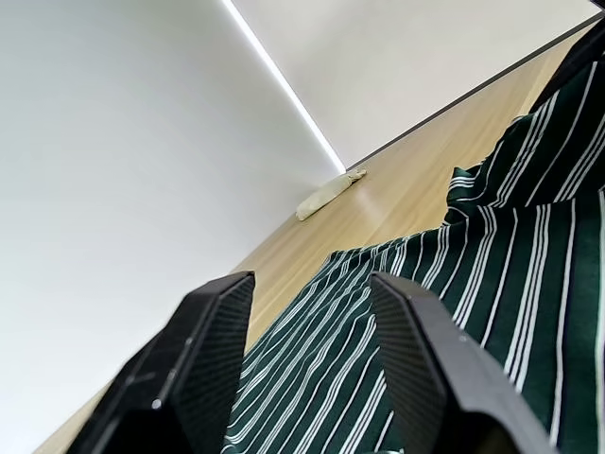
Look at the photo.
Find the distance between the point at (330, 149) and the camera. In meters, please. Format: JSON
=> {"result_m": 1.029}
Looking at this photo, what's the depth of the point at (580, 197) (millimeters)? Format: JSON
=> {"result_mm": 195}
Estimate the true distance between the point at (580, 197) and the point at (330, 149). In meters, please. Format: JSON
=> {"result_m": 0.896}
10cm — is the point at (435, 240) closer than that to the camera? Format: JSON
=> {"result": false}
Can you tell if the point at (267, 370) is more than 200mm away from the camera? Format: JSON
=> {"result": true}
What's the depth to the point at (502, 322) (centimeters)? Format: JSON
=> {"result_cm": 17.0}
